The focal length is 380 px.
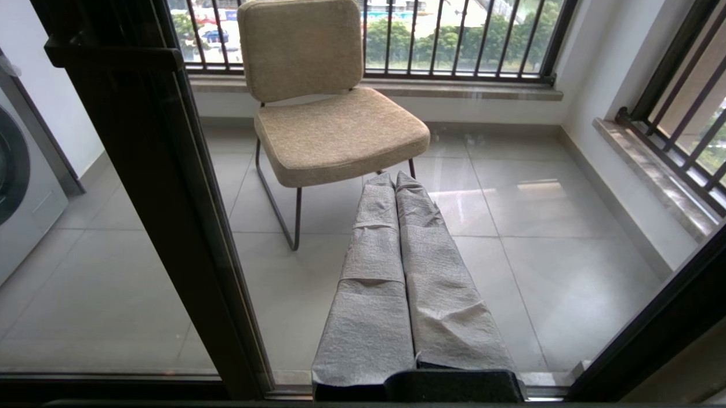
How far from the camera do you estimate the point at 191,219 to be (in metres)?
0.534

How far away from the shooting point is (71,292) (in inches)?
51.57

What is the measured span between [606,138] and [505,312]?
1.016 meters

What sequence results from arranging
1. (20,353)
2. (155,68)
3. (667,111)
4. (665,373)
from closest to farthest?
(155,68) < (665,373) < (20,353) < (667,111)

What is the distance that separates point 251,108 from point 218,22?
44.0 centimetres

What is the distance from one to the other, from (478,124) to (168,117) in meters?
1.911

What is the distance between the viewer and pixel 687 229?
1308 mm

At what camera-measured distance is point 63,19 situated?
345 mm

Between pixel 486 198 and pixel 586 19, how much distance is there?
991 millimetres

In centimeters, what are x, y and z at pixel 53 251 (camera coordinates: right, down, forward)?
(-120.8, 18.5, 144.5)

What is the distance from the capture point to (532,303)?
1.340 meters

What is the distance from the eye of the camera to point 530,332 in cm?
125.6

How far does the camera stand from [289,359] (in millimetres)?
1167

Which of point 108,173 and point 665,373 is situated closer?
point 665,373

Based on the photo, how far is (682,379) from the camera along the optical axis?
74.6cm

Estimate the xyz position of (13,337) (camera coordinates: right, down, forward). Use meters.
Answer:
(-1.117, 0.426, 1.180)

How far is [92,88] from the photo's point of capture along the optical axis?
15.30 inches

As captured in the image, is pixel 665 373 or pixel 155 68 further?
pixel 665 373

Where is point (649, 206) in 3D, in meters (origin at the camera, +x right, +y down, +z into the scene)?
(1.139, 0.011, 1.482)

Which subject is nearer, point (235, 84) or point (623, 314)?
point (623, 314)

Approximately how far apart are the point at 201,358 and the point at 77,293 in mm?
557

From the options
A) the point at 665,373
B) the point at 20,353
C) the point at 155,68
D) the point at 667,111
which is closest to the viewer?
the point at 155,68

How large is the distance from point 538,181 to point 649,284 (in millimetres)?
631
